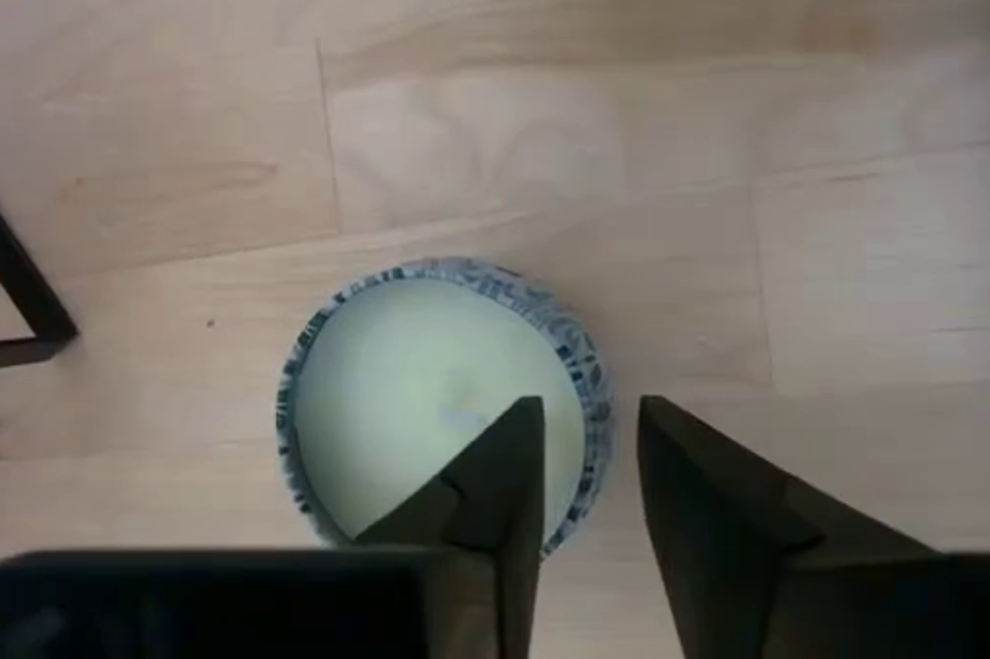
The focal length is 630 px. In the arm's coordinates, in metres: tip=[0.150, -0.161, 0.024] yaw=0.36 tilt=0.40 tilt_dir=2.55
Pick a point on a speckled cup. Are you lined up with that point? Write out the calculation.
Speckled cup: pixel (477, 277)
Going straight down, the gripper lands at: (595, 407)
Gap right in the image ≈ -0.024 m
Gap up in the image ≈ 0.025 m
Image right, in the arm's axes = (cos(yaw), sin(yaw)) = (cos(0.36), sin(0.36)) = (0.936, 0.352)
Image up, in the arm's axes = (-sin(yaw), cos(yaw)) = (-0.352, 0.936)
Move = gap right × image right + gap up × image up = -0.024 × (0.936, 0.352) + 0.025 × (-0.352, 0.936) = (-0.031, 0.015) m
Goal = tip + move = (0.150, -0.161) + (-0.031, 0.015) = (0.119, -0.146) m
Distance to move = √((-0.031)² + 0.015²) = 0.034 m
Lined up (within 0.02 m)? 0.034 ≥ 0.02, so no
